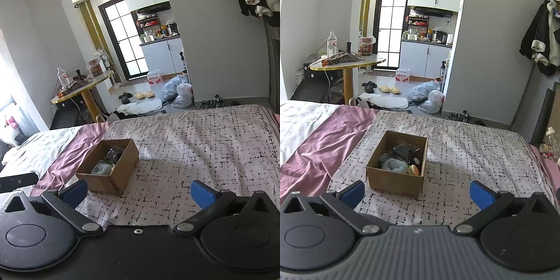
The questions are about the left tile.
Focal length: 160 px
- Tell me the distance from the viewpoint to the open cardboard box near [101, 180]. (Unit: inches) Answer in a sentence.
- The distance between the lens and the open cardboard box near [101, 180] is 18 inches.
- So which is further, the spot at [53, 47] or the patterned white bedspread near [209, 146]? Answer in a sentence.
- Checking the spot at [53, 47] against the patterned white bedspread near [209, 146], the farther from the camera turns out to be the spot at [53, 47].
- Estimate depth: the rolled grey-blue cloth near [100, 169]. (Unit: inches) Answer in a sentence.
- The rolled grey-blue cloth near [100, 169] is at a depth of 21 inches.
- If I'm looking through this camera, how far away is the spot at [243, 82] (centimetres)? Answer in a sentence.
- From the lens, the spot at [243, 82] is about 133 centimetres away.
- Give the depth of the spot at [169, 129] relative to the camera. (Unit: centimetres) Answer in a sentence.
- The range from the camera to the spot at [169, 129] is 72 centimetres.
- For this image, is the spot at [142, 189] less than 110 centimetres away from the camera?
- Yes.
